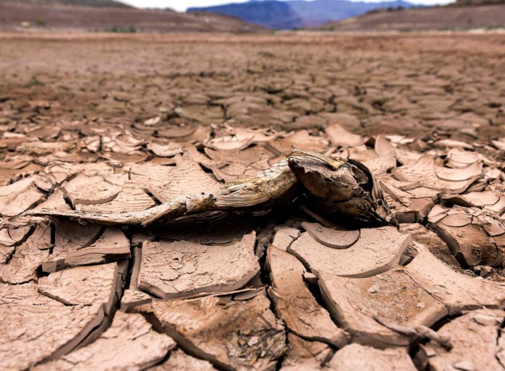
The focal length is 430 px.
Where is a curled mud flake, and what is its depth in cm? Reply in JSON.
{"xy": [381, 304], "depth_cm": 41.8}
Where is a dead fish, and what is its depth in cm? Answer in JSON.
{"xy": [271, 192], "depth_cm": 51.0}
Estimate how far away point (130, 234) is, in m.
0.50
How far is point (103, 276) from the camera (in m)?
0.45
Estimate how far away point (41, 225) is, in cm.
51.1
